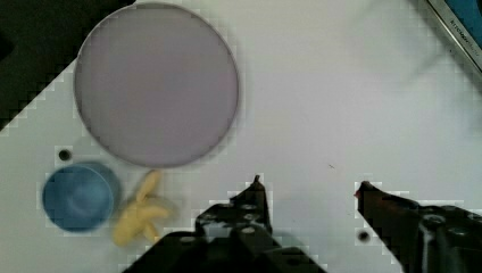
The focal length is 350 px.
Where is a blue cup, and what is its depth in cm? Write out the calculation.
Location: (80, 197)
Edges: (67, 166), (97, 227)
Size in pixels = √((97 − 67)² + (227 − 166)²) = 68 px
Physical size ≈ 10.1 cm
Distance from the camera = focal length × physical size / size in pixels = 350 × 10.1 / 68 = 52.0 cm
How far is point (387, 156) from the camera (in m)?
0.538
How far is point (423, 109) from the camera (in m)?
0.542
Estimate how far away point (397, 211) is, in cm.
14.3
